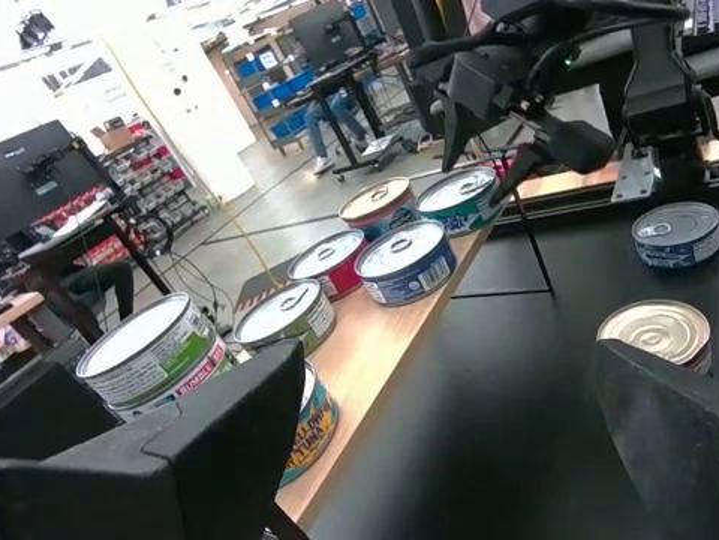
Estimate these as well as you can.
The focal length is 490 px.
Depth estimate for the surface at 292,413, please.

Roughly 99 mm.

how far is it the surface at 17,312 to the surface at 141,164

Roughly 2943 mm.

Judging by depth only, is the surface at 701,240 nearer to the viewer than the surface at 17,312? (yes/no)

Yes.

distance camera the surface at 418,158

Roughly 3953 mm.

